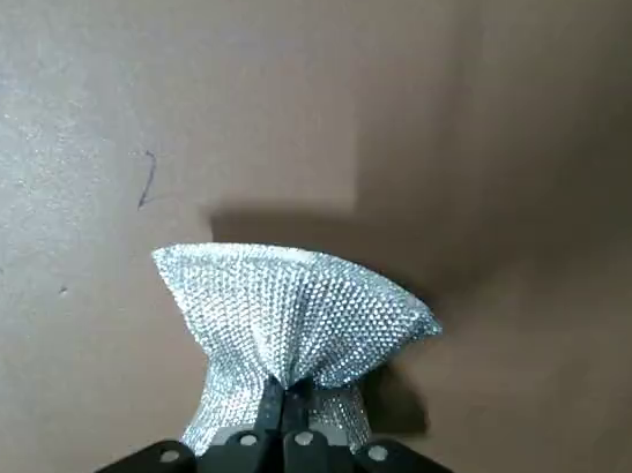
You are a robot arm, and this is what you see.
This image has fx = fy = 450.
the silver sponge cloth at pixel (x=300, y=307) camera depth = 14cm.
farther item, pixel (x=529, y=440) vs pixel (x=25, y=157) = Pixel (x=529, y=440).
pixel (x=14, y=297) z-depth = 17cm.
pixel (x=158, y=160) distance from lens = 14cm.
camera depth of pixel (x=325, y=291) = 14cm.
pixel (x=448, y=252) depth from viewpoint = 16cm.
